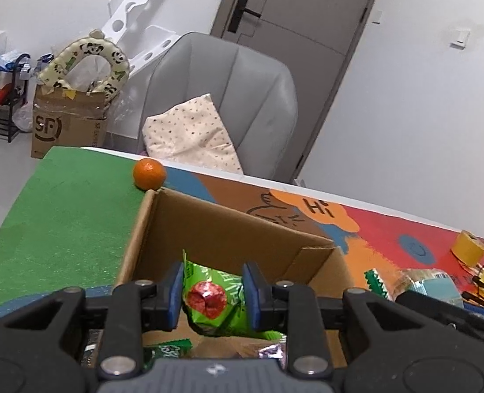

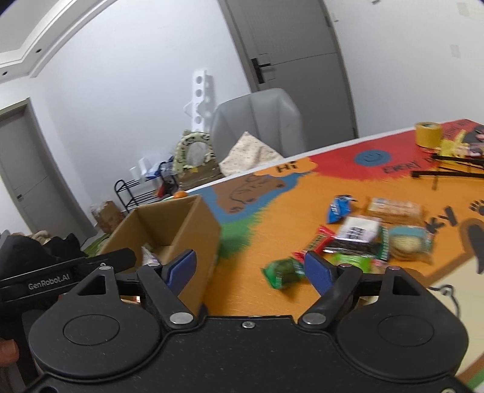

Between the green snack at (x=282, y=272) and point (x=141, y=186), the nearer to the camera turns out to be the green snack at (x=282, y=272).
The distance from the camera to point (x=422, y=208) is 26.7 cm.
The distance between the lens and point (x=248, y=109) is 109.1 cm.
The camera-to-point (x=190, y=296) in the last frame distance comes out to 25.5 cm.
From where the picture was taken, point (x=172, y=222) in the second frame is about 39.0 cm away.
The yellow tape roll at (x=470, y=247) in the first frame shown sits 57.9 cm from the camera.
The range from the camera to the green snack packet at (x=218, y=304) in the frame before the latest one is 13.0 cm.
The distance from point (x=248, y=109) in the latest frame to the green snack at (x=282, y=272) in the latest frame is 99.7 cm.
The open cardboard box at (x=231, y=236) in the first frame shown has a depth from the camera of 24.6 cm.
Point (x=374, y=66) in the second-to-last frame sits 164.1 cm from the camera.
